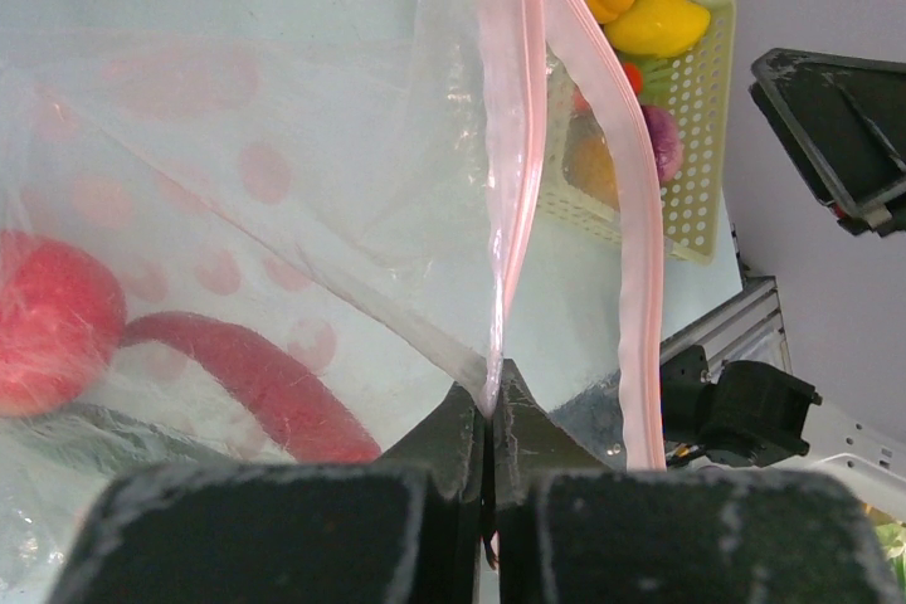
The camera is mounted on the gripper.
Question: After a horizontal mirror of the image, is the red chili at (262, 376) found to the right or left of the red pepper at (25, 327)?
(A) right
(B) left
Answer: B

Question: If the image were wrongly displayed as its mirror image, which way would one look from the red chili at (262, 376) to find the red pepper at (25, 327), right or left?
(A) right
(B) left
Answer: A

